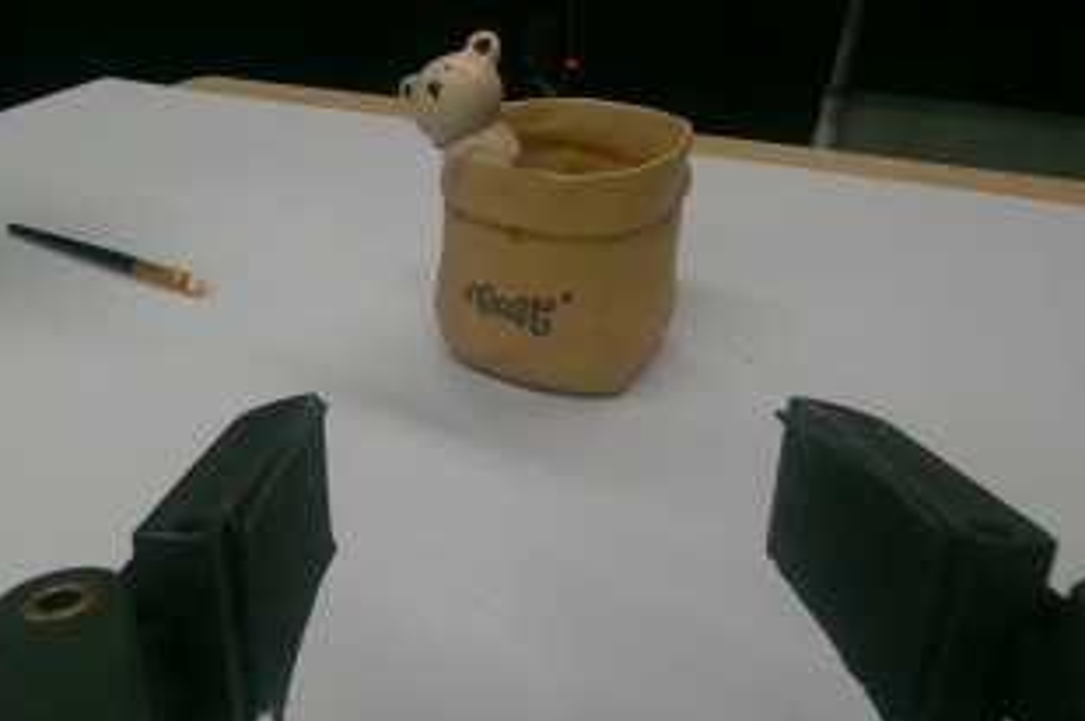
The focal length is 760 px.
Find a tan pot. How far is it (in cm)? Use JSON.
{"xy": [554, 288], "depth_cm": 22.9}
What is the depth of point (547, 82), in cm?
193.8
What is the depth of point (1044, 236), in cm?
33.2
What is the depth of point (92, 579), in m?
0.07
